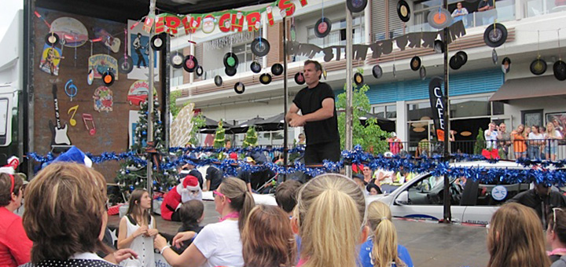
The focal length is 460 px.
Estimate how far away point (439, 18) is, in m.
6.543
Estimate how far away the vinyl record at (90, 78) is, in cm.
1005.5
